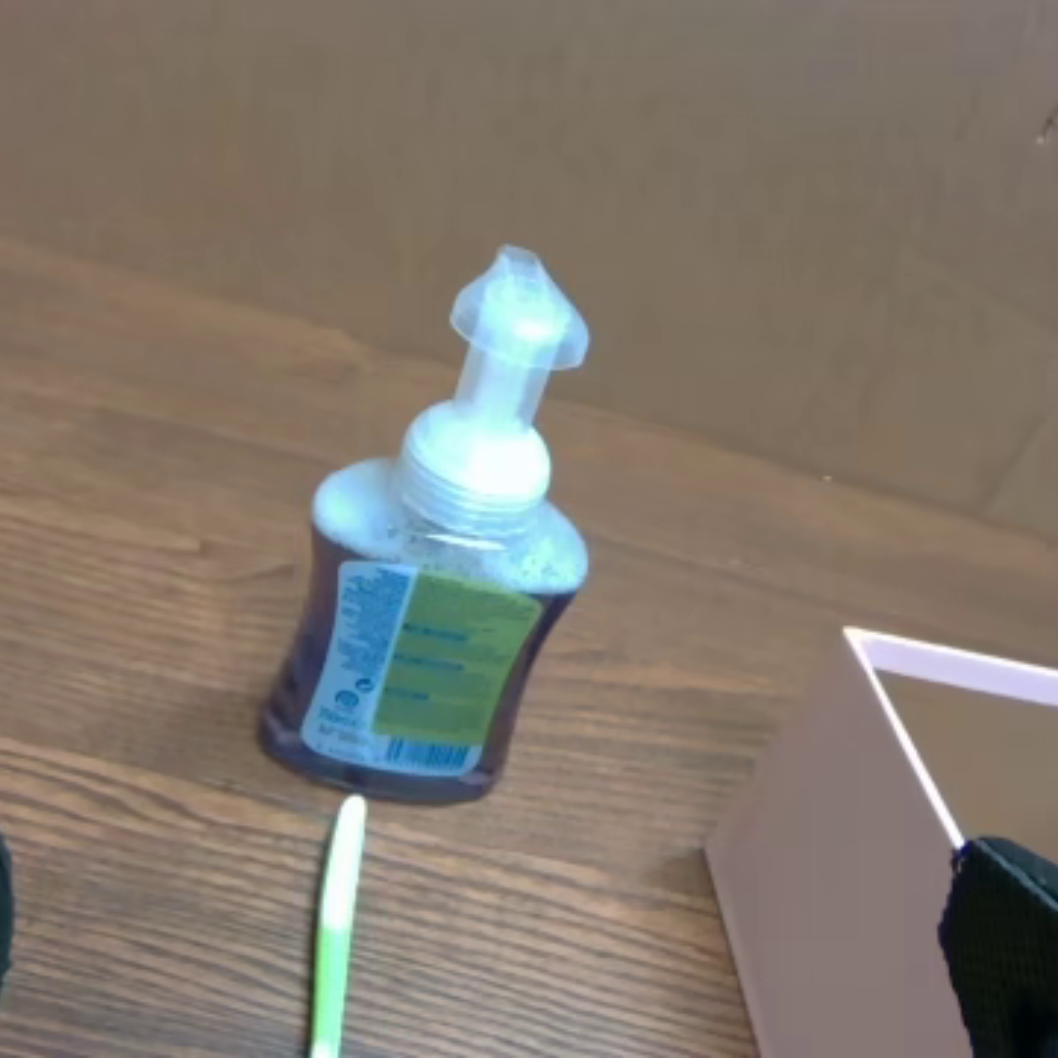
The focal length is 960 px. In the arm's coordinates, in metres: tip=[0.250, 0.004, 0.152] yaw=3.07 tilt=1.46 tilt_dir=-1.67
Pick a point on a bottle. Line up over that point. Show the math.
Bottle: pixel (445, 545)
Spot straight below the gripper: below the image
Gap right in the image ≈ 0.007 m
Gap up in the image ≈ 0.152 m
Image right, in the arm's axes = (cos(yaw), sin(yaw)) = (cos(3.07), sin(3.07)) = (-0.997, 0.072)
Image up, in the arm's axes = (-sin(yaw), cos(yaw)) = (-0.072, -0.997)
Move = gap right × image right + gap up × image up = 0.007 × (-0.997, 0.072) + 0.152 × (-0.072, -0.997) = (-0.018, -0.151) m
New position = tip + move = (0.250, 0.004) + (-0.018, -0.151) = (0.232, -0.147) m
Distance to move = √((-0.018)² + (-0.151)²) = 0.152 m
Lined up already (within 0.02 m)? 0.152 ≥ 0.02, so no
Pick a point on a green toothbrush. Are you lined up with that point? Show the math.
Green toothbrush: pixel (348, 833)
Spot straight below the gripper: below the image
Gap right in the image ≈ 0.005 m
Gap up in the image ≈ 0.129 m
Image right, in the arm's axes = (cos(yaw), sin(yaw)) = (cos(3.07), sin(3.07)) = (-0.997, 0.072)
Image up, in the arm's axes = (-sin(yaw), cos(yaw)) = (-0.072, -0.997)
Move = gap right × image right + gap up × image up = 0.005 × (-0.997, 0.072) + 0.129 × (-0.072, -0.997) = (-0.014, -0.128) m
New position = tip + move = (0.250, 0.004) + (-0.014, -0.128) = (0.236, -0.124) m
Distance to move = √((-0.014)² + (-0.128)²) = 0.129 m
Lined up (within 0.02 m)? 0.129 ≥ 0.02, so no
